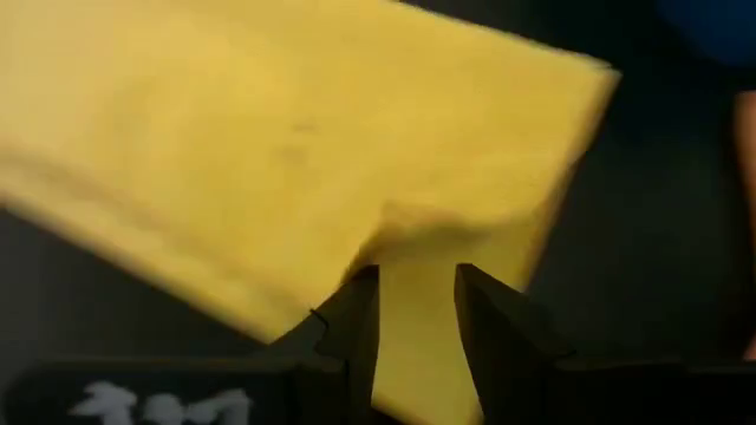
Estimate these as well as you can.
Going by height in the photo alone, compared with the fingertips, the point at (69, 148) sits higher.
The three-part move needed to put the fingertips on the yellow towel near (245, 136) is 6.7 cm to the left, 3.0 cm up and 6.4 cm forward.
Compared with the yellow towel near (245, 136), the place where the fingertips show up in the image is lower.
